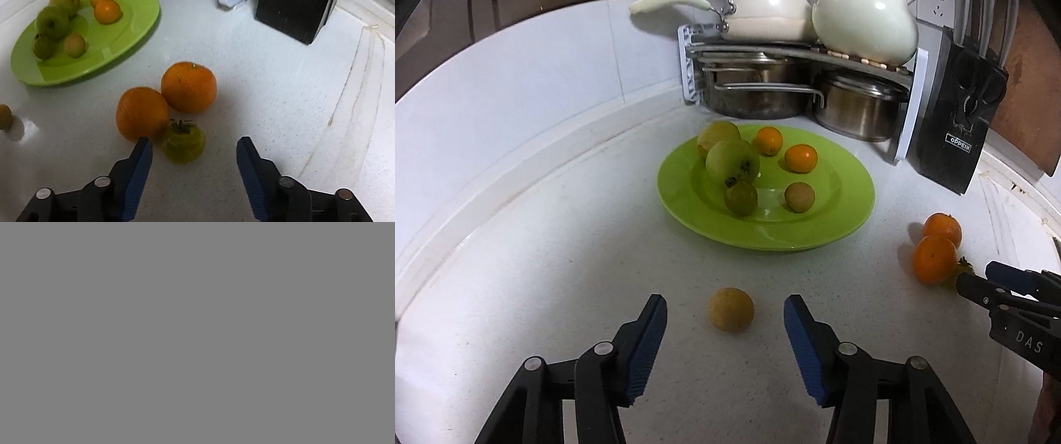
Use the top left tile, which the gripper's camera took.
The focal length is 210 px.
Is the green persimmon at (183, 139)'s width under 0.01 m? (Y/N) N
